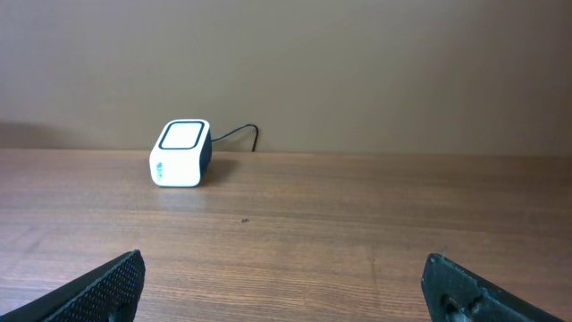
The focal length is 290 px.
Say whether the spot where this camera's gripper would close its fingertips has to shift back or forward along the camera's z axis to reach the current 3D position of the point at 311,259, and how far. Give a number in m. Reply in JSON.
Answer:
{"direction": "forward", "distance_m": 0.253}

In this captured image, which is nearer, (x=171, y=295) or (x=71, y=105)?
(x=171, y=295)

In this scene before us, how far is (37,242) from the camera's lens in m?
0.388

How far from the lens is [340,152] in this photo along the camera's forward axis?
24.87 inches

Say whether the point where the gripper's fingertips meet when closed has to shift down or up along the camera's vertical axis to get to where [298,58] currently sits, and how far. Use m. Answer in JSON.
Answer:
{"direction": "up", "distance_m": 0.229}

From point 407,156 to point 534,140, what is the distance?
9.80 inches

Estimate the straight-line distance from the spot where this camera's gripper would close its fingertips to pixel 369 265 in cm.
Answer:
27.8

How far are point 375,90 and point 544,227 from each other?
1.101 ft

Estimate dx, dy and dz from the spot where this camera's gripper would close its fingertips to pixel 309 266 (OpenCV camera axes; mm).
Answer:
(31, 89, 244)

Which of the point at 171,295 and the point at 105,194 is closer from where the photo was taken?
the point at 171,295

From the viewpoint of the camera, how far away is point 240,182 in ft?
1.714

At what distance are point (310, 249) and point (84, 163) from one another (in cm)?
53.3

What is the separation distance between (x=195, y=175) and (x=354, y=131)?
0.330m

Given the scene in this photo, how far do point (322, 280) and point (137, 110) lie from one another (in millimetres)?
542

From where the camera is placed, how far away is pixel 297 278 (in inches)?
12.71

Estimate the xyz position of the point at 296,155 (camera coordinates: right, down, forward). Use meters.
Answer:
(0.028, -0.010, 0.621)

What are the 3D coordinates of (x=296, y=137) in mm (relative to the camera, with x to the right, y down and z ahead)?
(28, -49, 627)

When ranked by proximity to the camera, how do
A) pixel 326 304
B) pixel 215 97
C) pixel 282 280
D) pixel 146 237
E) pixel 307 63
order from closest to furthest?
pixel 326 304 → pixel 282 280 → pixel 146 237 → pixel 307 63 → pixel 215 97

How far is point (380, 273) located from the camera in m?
0.327

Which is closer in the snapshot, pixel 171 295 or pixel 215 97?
pixel 171 295

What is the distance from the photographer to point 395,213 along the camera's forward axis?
1.401ft

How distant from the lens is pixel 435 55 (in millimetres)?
525

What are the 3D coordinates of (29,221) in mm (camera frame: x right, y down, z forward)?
(-382, 92, 433)

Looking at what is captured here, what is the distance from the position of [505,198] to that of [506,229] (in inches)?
3.50

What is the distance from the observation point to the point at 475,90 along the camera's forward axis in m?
0.545

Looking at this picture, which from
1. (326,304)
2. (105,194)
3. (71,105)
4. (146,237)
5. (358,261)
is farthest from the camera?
(71,105)

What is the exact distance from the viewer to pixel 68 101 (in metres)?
0.645
